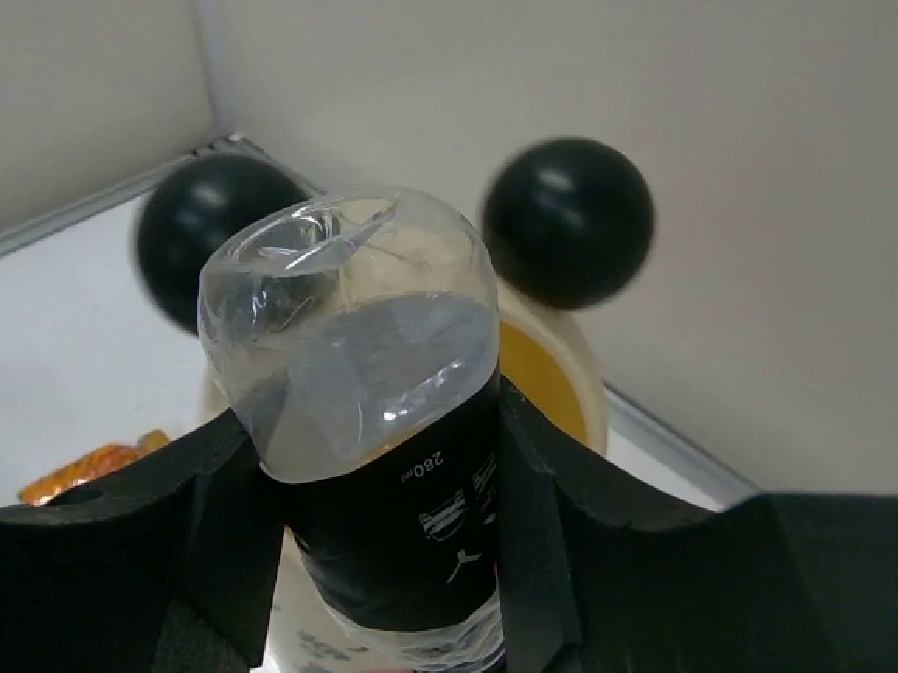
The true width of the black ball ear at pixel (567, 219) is 0.07m.
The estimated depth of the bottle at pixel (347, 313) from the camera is 0.11m.
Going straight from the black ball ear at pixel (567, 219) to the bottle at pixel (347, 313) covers 0.14m.
